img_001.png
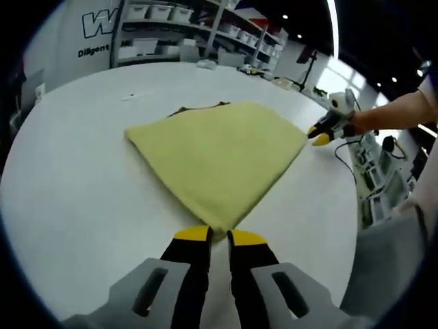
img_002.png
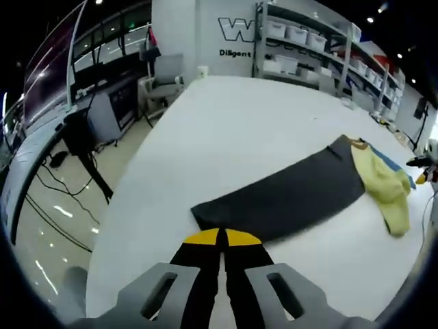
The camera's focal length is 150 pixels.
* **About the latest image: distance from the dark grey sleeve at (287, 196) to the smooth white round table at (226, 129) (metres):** 0.194
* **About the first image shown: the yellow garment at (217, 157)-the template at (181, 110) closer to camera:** yellow garment
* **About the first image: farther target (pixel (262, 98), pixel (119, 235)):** pixel (262, 98)
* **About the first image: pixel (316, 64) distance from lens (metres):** 3.533
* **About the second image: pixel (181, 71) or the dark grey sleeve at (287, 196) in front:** dark grey sleeve at (287, 196)
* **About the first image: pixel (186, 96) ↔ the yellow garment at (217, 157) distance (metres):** 0.241
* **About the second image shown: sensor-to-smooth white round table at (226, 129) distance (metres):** 0.316
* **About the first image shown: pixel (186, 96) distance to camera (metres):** 0.347
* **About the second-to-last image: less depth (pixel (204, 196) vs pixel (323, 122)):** pixel (204, 196)
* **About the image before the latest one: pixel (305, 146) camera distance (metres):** 0.328
